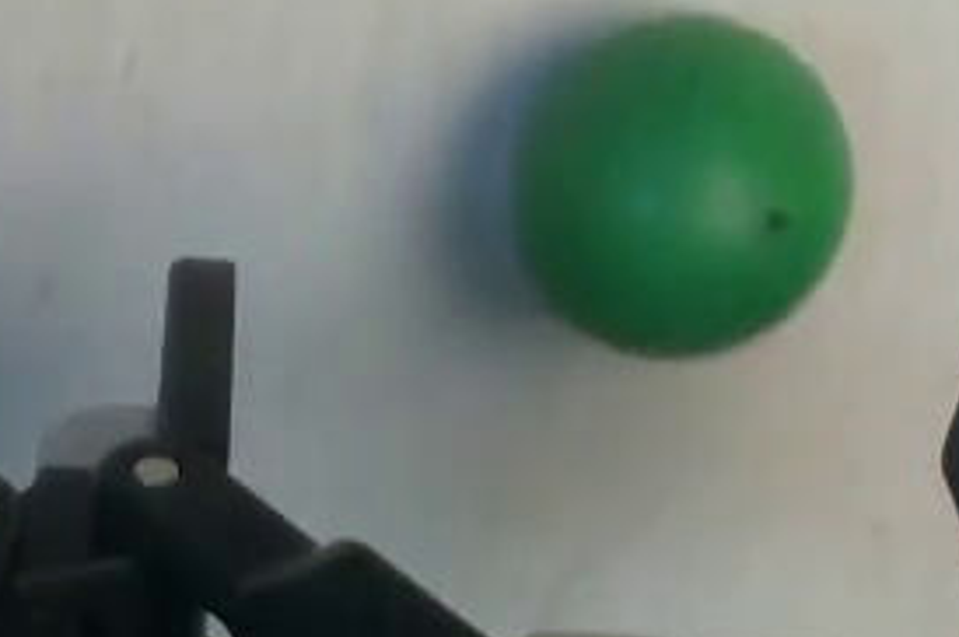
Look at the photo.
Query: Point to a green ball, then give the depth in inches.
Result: (687, 187), 10 inches
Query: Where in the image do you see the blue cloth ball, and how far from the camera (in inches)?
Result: This photo doesn't show any blue cloth ball.
